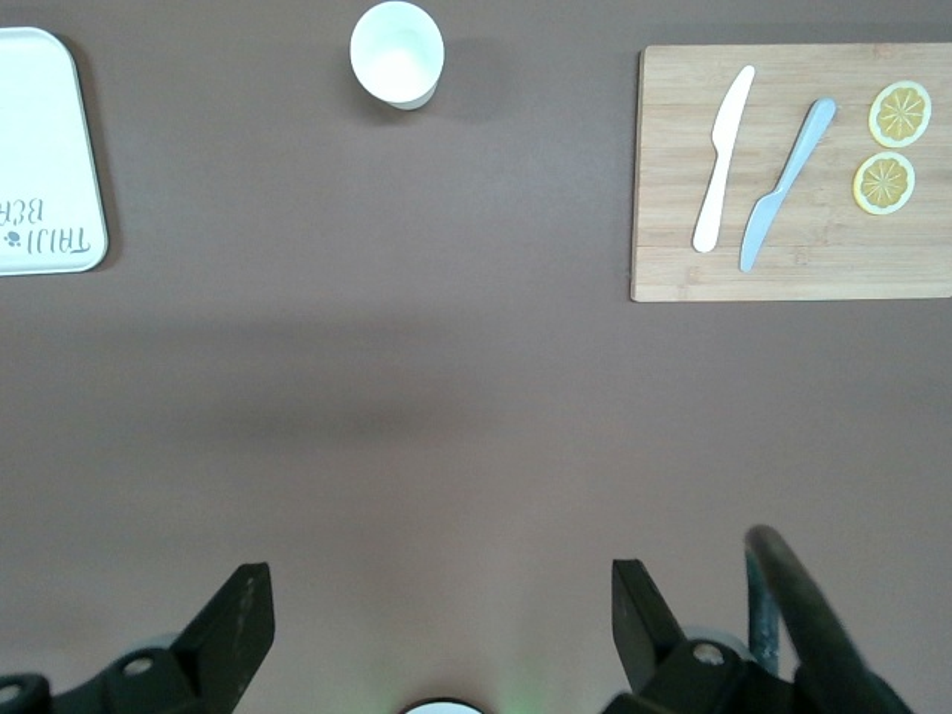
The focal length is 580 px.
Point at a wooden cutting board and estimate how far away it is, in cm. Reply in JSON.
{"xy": [833, 238], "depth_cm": 56.7}
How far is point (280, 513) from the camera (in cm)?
63.0
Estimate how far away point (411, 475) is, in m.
0.623
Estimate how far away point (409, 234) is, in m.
0.572
